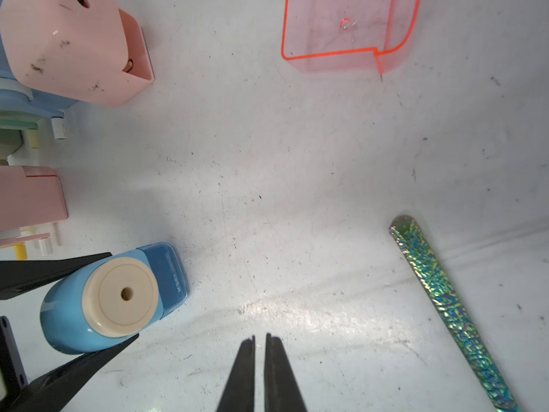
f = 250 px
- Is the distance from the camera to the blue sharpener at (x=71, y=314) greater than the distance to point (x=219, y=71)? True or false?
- false
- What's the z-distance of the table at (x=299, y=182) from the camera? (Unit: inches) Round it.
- about 7 inches
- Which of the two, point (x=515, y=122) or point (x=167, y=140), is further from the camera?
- point (x=167, y=140)
